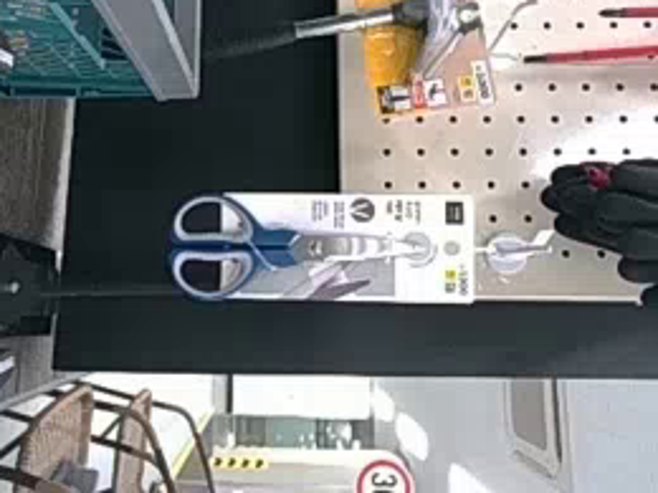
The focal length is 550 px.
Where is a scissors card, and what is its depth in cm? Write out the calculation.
Location: (365, 249)
Edges: (323, 298), (325, 195)
Apparent size = √((325 − 323)² + (298 − 195)²) = 103 px
True size ≈ 7.9 cm
Distance from the camera = focal length × true size / apparent size = 550 × 7.9 / 103 = 42.2 cm
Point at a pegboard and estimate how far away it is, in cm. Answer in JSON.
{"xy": [593, 97], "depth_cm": 47.6}
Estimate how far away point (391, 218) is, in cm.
41.8
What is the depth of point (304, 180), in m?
0.53
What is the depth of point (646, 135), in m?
0.47
